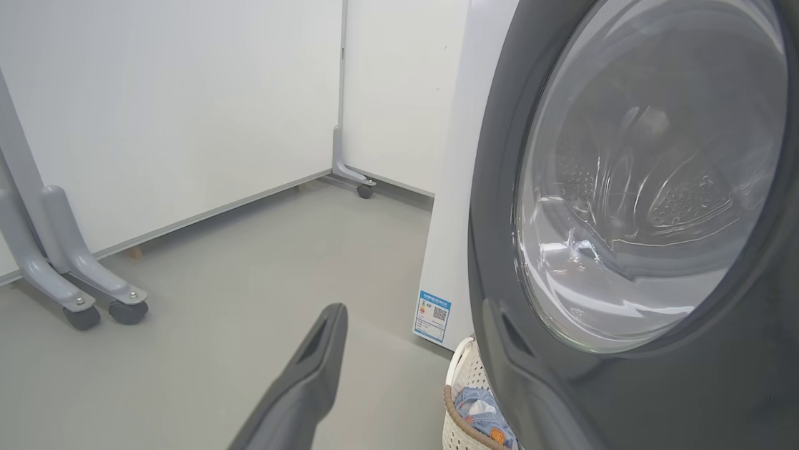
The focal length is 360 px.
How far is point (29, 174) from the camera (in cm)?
58.5
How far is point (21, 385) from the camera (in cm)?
51.9
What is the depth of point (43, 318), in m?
0.635
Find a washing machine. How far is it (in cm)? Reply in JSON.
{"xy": [650, 122], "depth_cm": 43.7}
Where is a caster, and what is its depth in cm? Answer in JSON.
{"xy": [126, 313], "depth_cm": 64.9}
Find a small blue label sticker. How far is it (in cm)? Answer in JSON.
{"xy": [434, 306], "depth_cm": 66.5}
